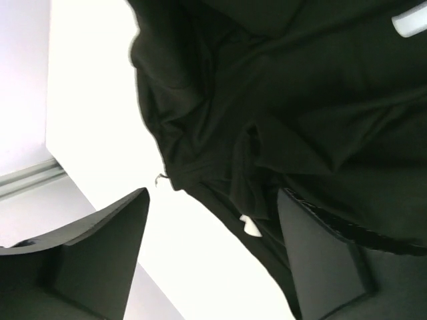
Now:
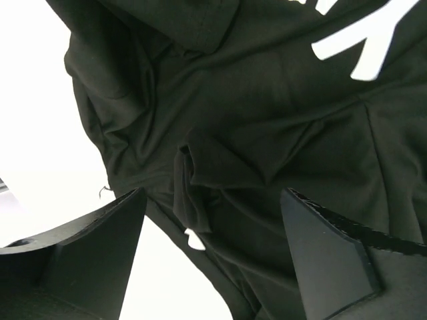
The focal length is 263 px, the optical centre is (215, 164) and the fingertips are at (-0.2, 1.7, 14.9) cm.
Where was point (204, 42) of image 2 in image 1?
[271, 25]
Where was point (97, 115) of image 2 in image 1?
[156, 105]
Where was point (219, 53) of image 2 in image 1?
[286, 36]
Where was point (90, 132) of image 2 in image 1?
[148, 122]
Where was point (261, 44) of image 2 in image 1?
[334, 23]
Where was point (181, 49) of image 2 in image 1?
[246, 34]
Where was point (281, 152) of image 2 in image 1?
[353, 138]
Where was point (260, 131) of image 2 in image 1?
[329, 116]
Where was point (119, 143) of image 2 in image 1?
[175, 131]
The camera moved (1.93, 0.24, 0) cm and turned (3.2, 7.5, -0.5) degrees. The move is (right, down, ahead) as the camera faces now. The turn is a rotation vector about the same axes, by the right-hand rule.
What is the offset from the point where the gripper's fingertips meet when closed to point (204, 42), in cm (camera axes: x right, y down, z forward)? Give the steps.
Same point in image 1: (271, 25)
Lens distortion: small
With the camera's turn undone = (271, 25) rotated by (-3.2, -7.5, 0.5) degrees = (236, 46)
Shift in x = 236 - 204 = 32 px
Pixels from centre = 236 - 215 = 21 px
Depth = (focal length * move right - pixels from centre * move ahead) / shift = (263 * 1.93 - 21 * 0) / 32 = (507.59 - 0) / 32 = 507.59 / 32 = 15.9 cm
Right of the camera = (x - centre x) * depth / focal length = (204 - 215) * 15.9 / 263 = -0.7 cm
Down from the camera = (y - centre y) * depth / focal length = (42 - 164) * 15.9 / 263 = -7.4 cm
From the fingertips = (right, down, depth) - fingertips = (-0.7, -7.4, 15.9) - (-0.2, 1.7, 14.9) = (-0.5, -9.1, 1.0) cm
If I closed now, would that point be between the fingertips? no
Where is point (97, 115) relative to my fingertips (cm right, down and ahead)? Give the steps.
Same point in image 1: (156, 105)
Lens distortion: small
With the camera's turn undone = (156, 105) rotated by (-3.2, -7.5, 0.5) degrees = (120, 118)
Shift in x = 120 - 97 = 23 px
Pixels from centre = 120 - 215 = -95 px
Depth = (focal length * move right - pixels from centre * move ahead) / shift = (263 * 1.93 - (-95) * 0) / 23 = (507.59 - 0) / 23 = 507.59 / 23 = 22.1 cm
Right of the camera = (x - centre x) * depth / focal length = (97 - 215) * 22.1 / 263 = -9.9 cm
Down from the camera = (y - centre y) * depth / focal length = (115 - 164) * 22.1 / 263 = -4.1 cm
From the fingertips = (right, down, depth) - fingertips = (-9.9, -4.1, 22.1) - (-0.2, 1.7, 14.9) = (-9.7, -5.8, 7.2) cm
If I closed now, would that point be between the fingertips? no
